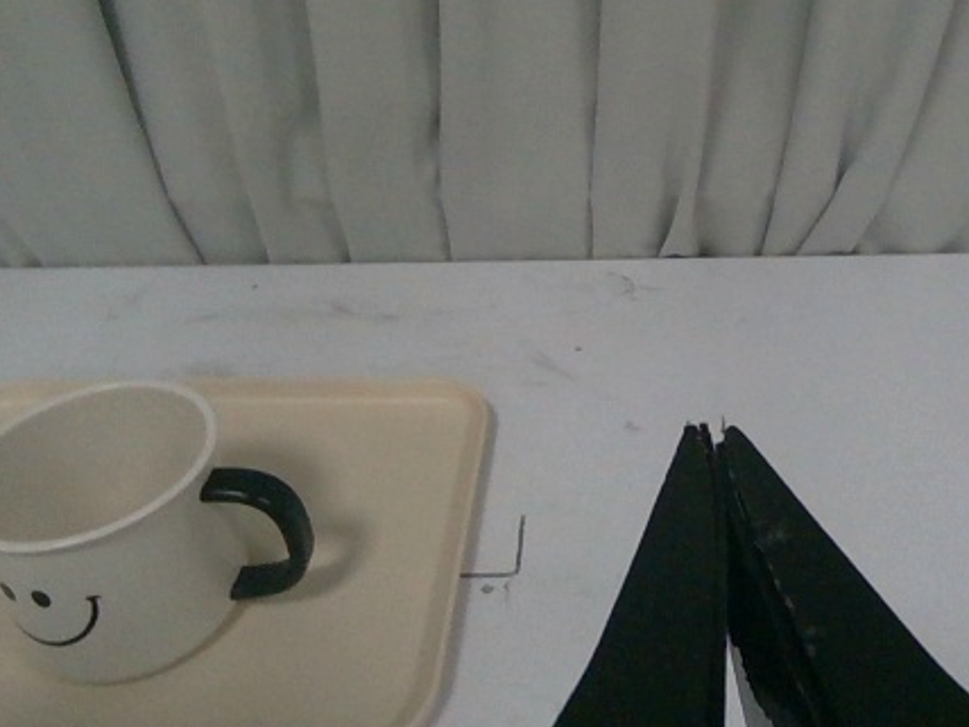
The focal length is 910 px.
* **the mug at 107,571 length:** 11.9 cm
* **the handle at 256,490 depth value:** 34.8 cm
